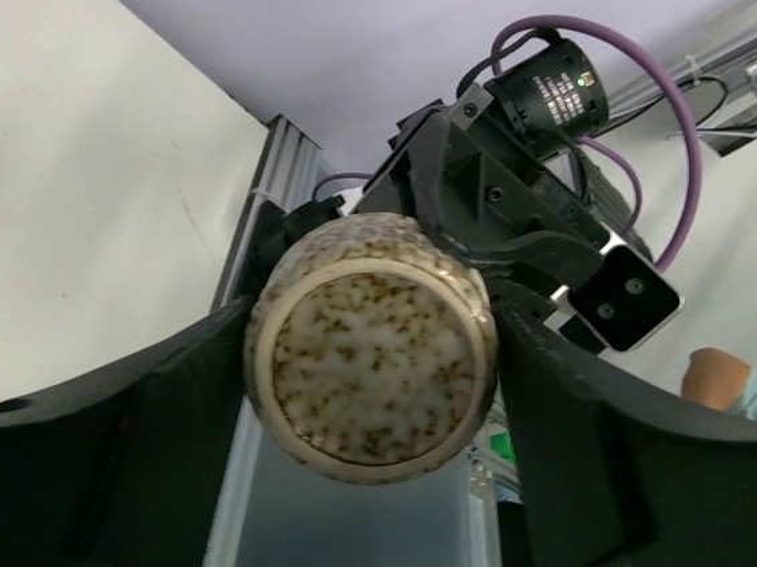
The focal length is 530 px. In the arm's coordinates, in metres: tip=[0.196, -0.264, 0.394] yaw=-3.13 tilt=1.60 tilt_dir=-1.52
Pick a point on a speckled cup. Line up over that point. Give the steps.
Speckled cup: pixel (376, 359)
Where the gripper would land: (373, 311)
Error right in the image ≈ -0.004 m
Error up in the image ≈ -0.020 m
Image right, in the arm's axes = (cos(yaw), sin(yaw)) = (cos(-3.13), sin(-3.13)) = (-1.000, -0.012)
Image up, in the arm's axes = (-sin(yaw), cos(yaw)) = (0.012, -1.000)
Move = error right × image right + error up × image up = -0.004 × (-1.000, -0.012) + (-0.020) × (0.012, -1.000) = (0.004, 0.020) m
New position = tip + move = (0.196, -0.264) + (0.004, 0.020) = (0.200, -0.244) m
Distance to move = √(0.004² + 0.020²) = 0.02040 m
Lined up before the move (within 0.02 m)? 0.02040 ≥ 0.02, so no
